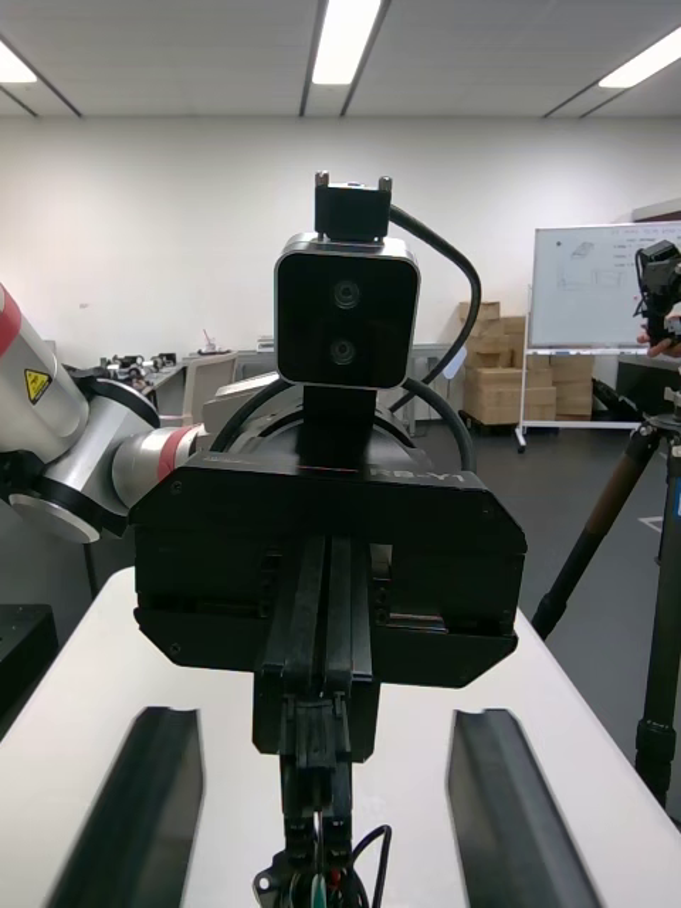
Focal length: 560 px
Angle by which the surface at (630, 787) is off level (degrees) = 0
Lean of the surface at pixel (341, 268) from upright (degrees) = 17
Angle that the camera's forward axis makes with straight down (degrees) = 74
